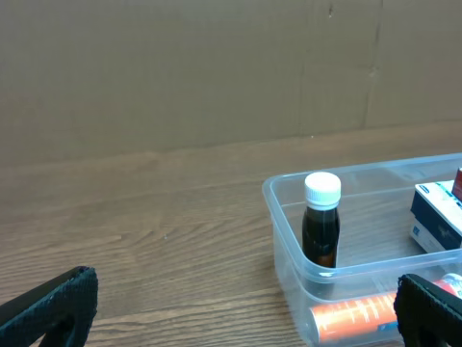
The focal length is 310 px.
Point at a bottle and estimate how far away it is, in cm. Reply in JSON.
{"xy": [322, 183], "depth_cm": 25.6}
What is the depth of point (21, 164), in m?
0.573
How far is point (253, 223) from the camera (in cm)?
40.2
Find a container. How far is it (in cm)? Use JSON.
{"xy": [370, 250], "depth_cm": 35.0}
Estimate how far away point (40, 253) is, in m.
0.364
